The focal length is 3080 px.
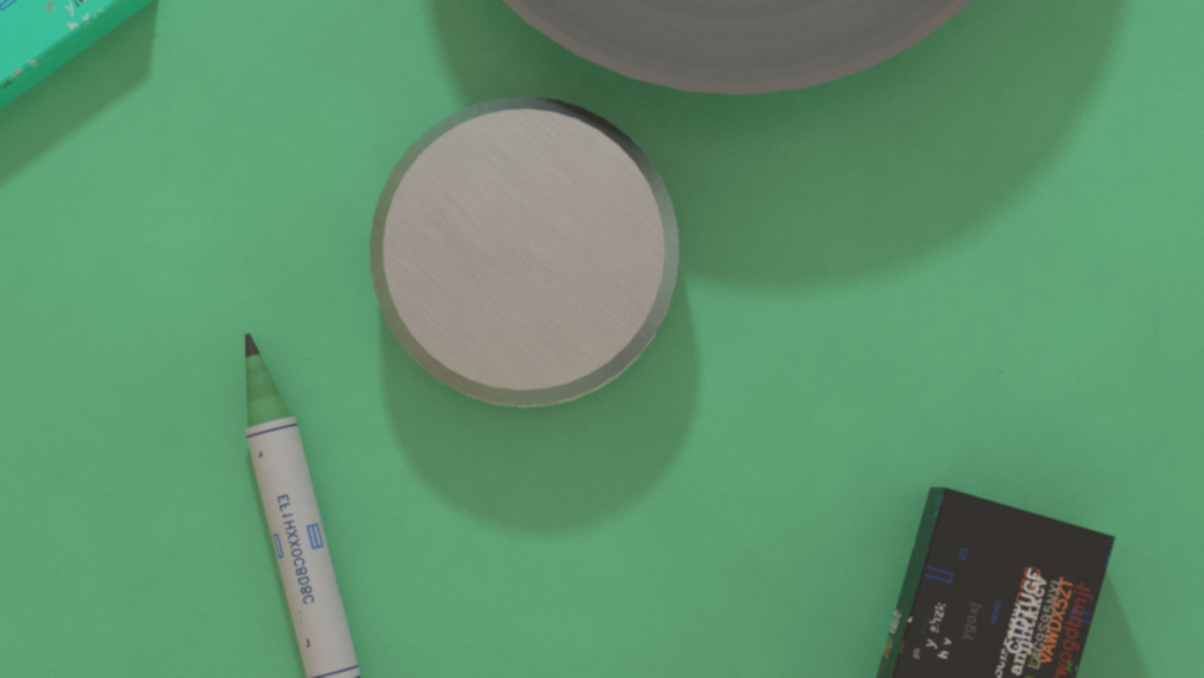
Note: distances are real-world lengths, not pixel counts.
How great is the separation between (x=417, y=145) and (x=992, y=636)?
205 millimetres

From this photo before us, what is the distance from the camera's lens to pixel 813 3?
0.862 metres

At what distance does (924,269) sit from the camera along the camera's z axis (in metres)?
0.875

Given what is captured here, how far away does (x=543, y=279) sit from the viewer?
840mm

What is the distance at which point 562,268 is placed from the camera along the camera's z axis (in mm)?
840

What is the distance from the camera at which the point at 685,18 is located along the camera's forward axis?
2.824ft

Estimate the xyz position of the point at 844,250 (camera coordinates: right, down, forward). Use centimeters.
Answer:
(6.9, -2.5, 87.5)

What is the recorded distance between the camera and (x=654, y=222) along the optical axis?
0.841m

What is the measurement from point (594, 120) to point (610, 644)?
0.488ft

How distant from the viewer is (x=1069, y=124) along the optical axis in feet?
2.877

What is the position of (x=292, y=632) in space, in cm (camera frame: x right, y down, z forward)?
(-8.7, 8.3, 87.1)

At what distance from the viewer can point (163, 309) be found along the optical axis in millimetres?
875

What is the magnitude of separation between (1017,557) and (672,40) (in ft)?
0.560

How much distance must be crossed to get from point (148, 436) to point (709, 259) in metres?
0.167
